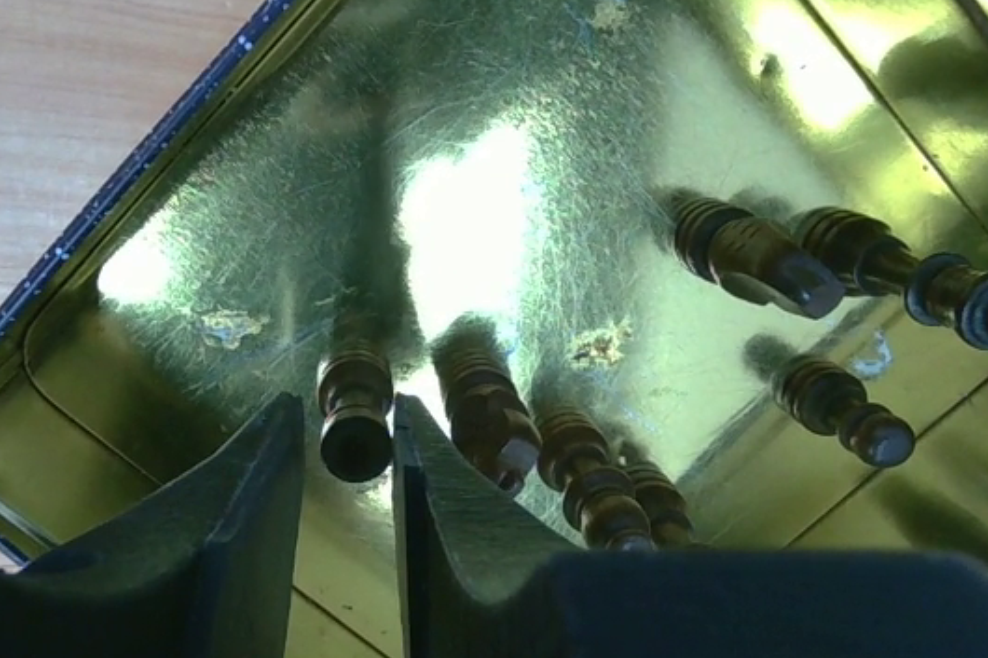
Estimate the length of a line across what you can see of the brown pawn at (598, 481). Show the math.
Actual span ≈ 1.3 cm
Opposite edges: (564, 502), (620, 469)
Apparent span = √((620 - 564)² + (502 - 469)²) = 65 px
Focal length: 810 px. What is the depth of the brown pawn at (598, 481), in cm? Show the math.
Distance = focal length · actual span / apparent span = 810 · 1.3 / 65 = 16.2 cm
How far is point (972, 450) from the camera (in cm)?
17.8
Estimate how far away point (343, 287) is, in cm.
17.2
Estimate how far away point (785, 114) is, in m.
0.166
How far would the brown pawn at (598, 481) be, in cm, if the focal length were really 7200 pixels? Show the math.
Distance = focal length · actual span / apparent span = 7200 · 1.3 / 65 = 144.0 cm
